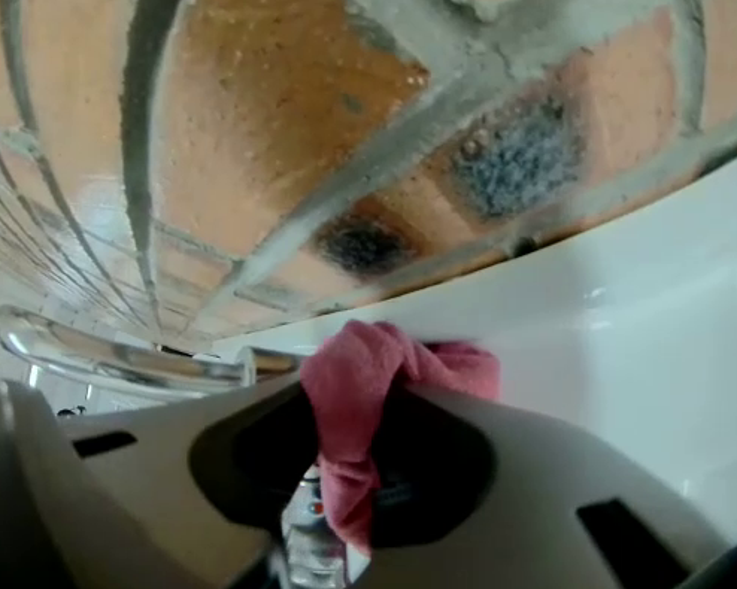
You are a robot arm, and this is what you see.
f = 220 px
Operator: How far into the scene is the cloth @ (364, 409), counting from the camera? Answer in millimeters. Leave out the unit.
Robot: 90
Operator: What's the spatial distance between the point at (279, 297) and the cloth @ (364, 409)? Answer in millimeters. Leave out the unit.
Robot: 95
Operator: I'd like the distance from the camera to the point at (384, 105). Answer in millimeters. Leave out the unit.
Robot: 37
